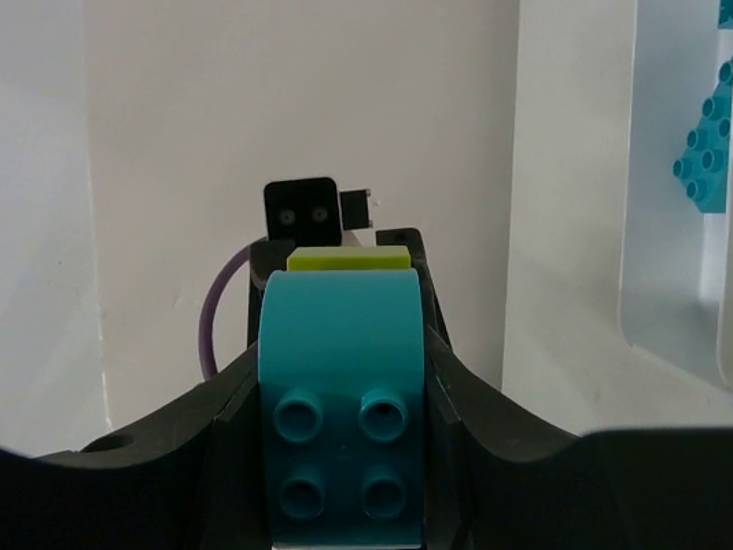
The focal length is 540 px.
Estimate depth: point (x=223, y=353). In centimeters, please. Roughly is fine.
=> 75 cm
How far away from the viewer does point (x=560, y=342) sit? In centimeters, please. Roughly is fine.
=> 49 cm
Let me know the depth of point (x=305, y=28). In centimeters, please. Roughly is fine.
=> 68 cm
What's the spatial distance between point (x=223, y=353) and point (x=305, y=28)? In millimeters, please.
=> 444 mm
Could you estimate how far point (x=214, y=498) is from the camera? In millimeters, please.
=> 74 mm
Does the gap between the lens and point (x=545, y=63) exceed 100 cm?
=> no
